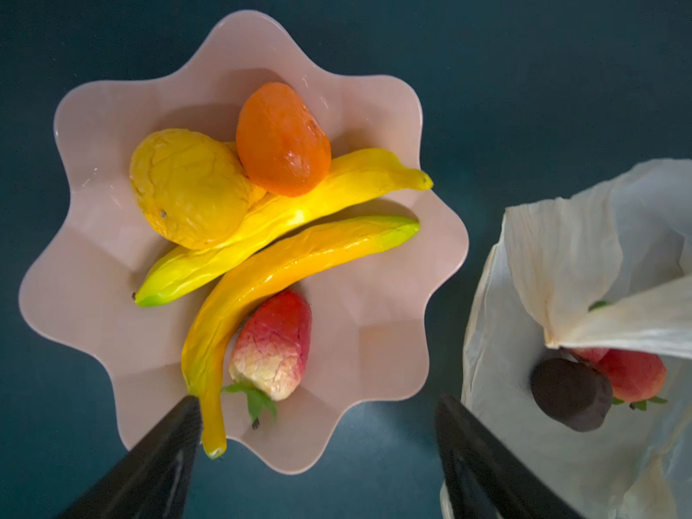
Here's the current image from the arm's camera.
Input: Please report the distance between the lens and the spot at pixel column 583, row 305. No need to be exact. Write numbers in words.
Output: One hundred fifty-two millimetres.
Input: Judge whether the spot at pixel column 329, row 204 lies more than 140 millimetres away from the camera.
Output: Yes.
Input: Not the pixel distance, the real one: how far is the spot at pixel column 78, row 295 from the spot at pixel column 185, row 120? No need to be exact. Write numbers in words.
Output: One hundred eleven millimetres.
